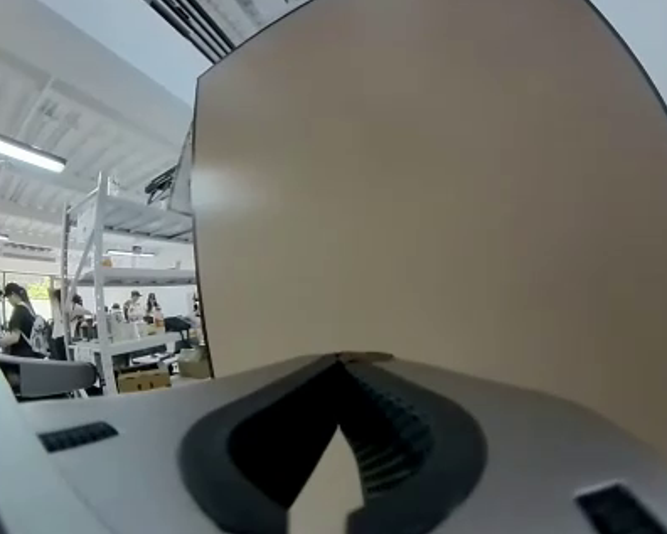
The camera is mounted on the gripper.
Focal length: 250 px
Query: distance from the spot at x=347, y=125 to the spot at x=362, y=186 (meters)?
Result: 0.107 m
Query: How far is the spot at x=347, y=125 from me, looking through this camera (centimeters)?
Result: 36.0 cm
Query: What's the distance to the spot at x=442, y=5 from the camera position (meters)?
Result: 0.275 m
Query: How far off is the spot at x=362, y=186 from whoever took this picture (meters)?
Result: 0.352 m
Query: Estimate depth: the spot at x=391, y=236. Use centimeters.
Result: 33.6 cm
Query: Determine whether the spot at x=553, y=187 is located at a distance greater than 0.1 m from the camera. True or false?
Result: True
